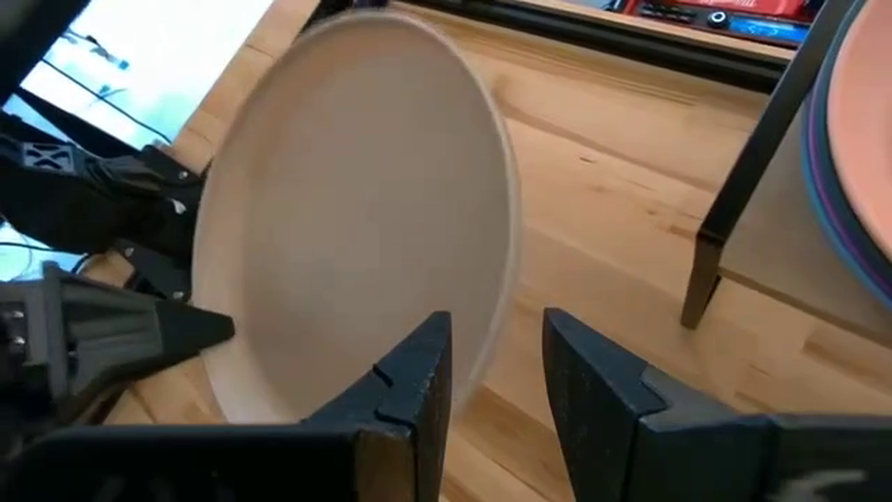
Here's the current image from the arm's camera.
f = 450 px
Looking down the gripper's axis, how far ahead of the tips is the pink plate at <859, 102>?
=> 0.076 m
Self-check: in my camera frame, up or down to aim at the pink plate at <859, 102>?
=> up
Please report the left/right offset of the pink plate at <859, 102> from the gripper.
=> right: 0.136 m
